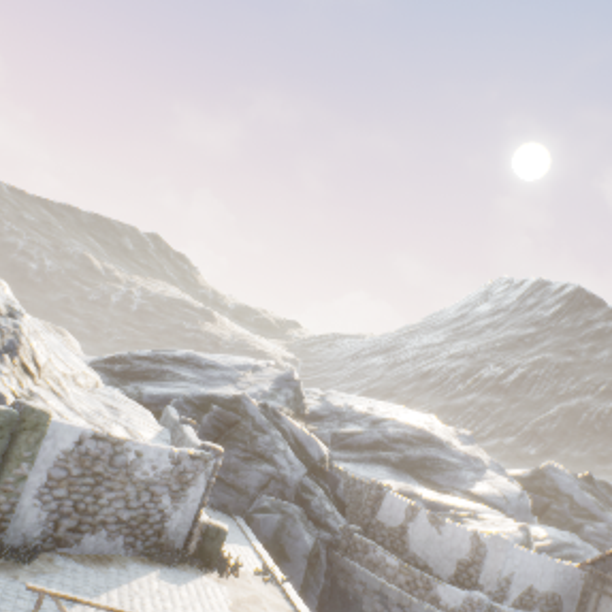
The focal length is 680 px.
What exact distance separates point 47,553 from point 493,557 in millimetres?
15359

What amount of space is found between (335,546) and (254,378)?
12.2m

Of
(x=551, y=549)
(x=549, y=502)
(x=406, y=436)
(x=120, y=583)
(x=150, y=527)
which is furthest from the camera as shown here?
(x=549, y=502)

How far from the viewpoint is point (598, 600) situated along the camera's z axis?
25.2 m

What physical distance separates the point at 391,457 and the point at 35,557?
1020 inches

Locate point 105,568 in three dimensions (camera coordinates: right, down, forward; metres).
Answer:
(-4.74, 6.32, 16.08)

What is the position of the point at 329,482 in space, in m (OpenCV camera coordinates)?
(1.08, 8.05, 30.09)

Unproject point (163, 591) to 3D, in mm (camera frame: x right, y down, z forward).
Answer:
(-3344, 6805, 15857)

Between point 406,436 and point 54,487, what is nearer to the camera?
point 54,487

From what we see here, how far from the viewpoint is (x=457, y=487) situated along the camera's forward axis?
37.6 metres

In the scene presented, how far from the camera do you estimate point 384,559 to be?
1017 inches

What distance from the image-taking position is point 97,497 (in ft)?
54.3

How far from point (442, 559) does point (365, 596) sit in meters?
3.27

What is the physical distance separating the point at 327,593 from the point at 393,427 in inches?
611

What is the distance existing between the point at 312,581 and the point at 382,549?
301 centimetres

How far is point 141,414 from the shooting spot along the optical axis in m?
28.2

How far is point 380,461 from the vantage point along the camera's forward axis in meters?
37.5

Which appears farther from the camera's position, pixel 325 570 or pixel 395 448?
pixel 395 448

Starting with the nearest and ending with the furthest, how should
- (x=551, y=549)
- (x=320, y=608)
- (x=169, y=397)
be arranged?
(x=320, y=608) < (x=169, y=397) < (x=551, y=549)

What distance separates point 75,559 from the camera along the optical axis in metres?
16.0

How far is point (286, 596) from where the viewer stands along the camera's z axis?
1876 cm

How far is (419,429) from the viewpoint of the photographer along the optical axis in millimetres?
41188
